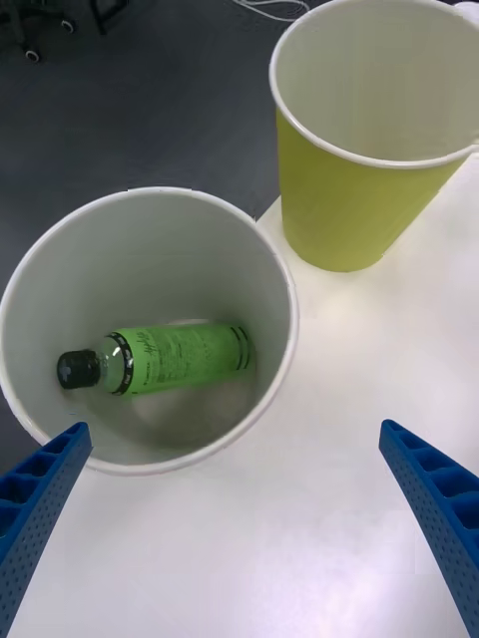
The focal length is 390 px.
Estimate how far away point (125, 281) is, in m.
0.383
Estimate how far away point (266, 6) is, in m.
1.877
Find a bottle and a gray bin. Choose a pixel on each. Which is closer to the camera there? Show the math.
Bottle: pixel (166, 360), depth ≈ 36.4 cm
Gray bin: pixel (269, 269), depth ≈ 29.6 cm
Compare the depths: 29.6 < 36.4
Closer to the camera: gray bin
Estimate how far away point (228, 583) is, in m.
0.401
